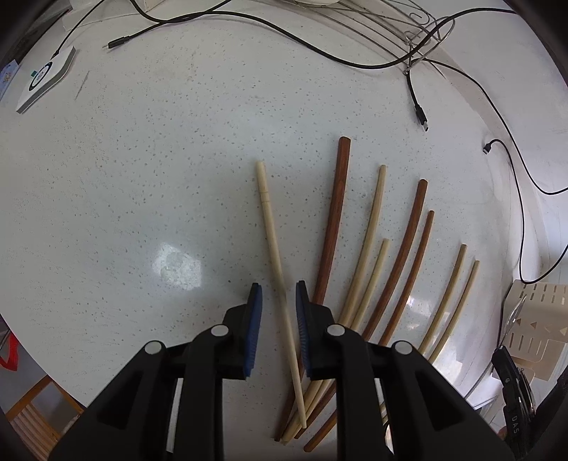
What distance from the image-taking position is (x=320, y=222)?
0.139 metres

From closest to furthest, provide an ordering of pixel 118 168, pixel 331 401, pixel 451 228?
pixel 118 168 → pixel 331 401 → pixel 451 228

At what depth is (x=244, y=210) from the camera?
13.0 cm

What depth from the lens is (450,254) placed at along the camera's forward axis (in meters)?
0.167

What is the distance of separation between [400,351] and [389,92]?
0.215 meters

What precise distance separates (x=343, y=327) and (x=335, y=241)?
0.220 feet

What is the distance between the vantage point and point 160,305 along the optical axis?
0.118 meters

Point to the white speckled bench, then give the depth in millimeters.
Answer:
(142,177), 117 millimeters

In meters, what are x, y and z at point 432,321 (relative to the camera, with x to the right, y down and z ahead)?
(0.146, 0.081, 0.162)

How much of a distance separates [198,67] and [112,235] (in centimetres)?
14.0

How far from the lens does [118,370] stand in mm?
108

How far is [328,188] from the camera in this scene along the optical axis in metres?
0.141

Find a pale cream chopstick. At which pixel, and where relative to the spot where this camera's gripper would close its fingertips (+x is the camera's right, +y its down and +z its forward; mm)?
(275,254), offset (-3, -25, 1)

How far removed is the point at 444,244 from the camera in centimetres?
16.5

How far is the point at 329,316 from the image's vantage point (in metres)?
0.094

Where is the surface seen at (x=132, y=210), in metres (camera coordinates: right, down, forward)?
(-0.094, -0.017, 0.115)

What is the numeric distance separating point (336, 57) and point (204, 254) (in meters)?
0.203

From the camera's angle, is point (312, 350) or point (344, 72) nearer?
point (312, 350)

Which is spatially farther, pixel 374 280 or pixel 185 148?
pixel 374 280
